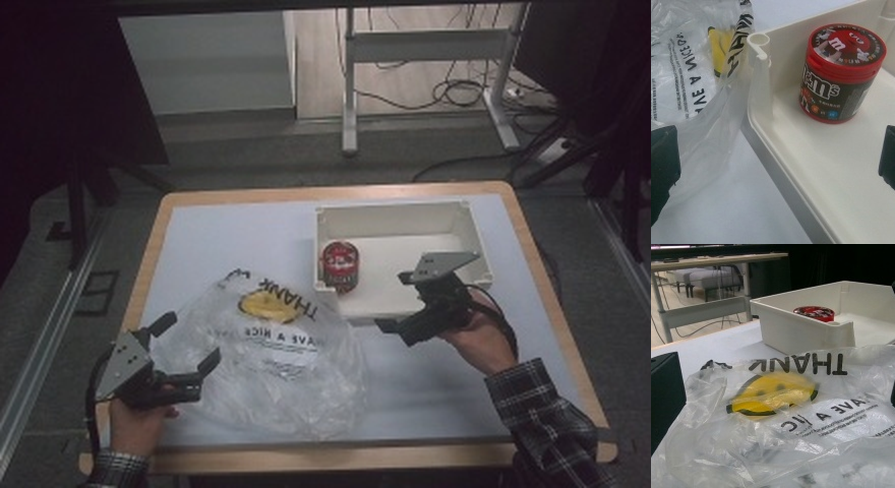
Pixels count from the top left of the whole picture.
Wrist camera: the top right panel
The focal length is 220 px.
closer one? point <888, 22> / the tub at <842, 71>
The tub at <842, 71>.

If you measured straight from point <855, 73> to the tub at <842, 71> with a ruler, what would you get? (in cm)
Approx. 1.0 cm.

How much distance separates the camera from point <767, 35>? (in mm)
Approx. 189 mm.

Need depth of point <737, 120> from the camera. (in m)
Approx. 0.204 m.

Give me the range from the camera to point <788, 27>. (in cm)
Approx. 19.7 cm.

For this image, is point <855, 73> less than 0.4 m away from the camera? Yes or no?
Yes.

